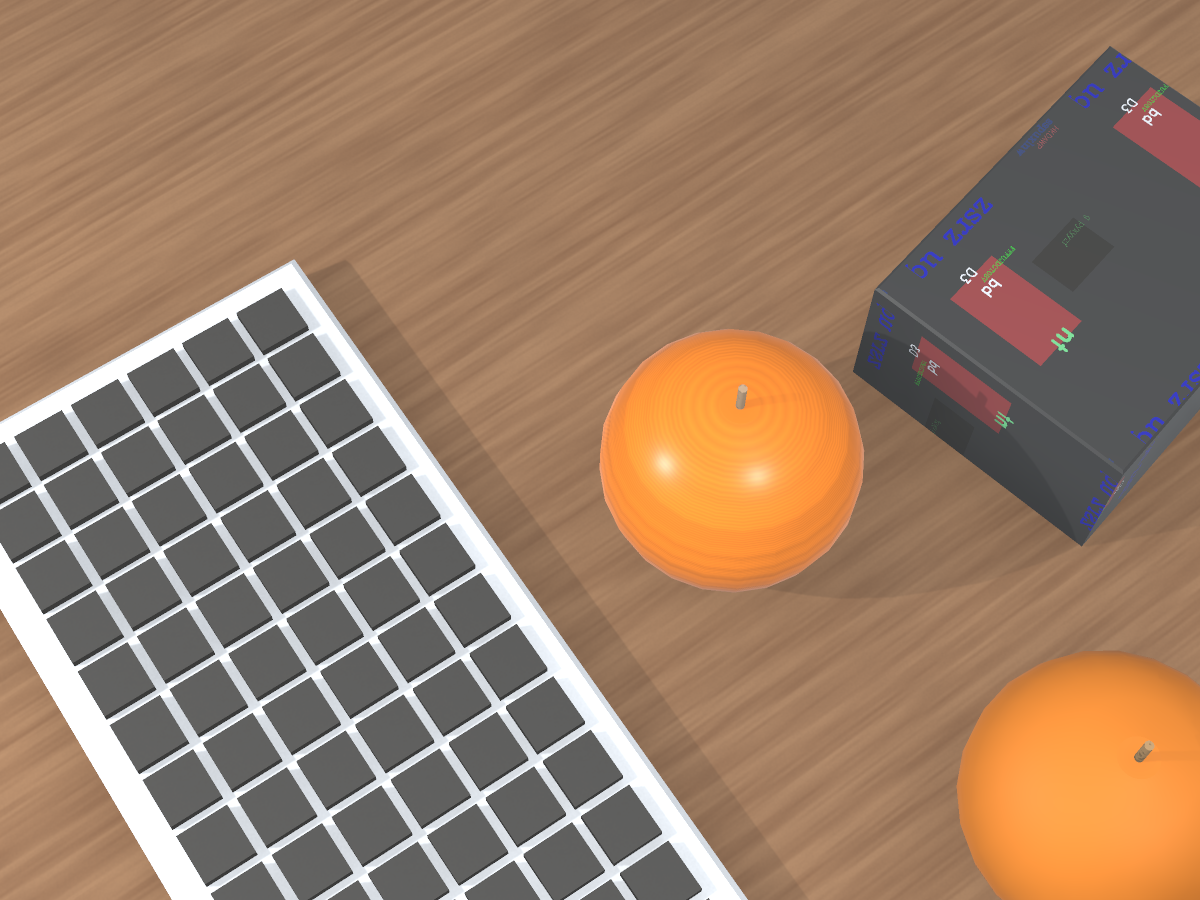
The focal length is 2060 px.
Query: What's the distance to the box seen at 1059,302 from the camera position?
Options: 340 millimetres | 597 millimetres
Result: 597 millimetres
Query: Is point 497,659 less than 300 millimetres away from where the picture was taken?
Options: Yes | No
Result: No
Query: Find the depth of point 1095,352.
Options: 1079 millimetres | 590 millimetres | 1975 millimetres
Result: 590 millimetres
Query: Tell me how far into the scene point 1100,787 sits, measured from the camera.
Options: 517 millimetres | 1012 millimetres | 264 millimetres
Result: 517 millimetres
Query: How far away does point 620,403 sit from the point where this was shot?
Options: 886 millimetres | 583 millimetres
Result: 583 millimetres
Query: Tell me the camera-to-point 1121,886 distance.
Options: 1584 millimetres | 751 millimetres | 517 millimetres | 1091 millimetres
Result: 517 millimetres
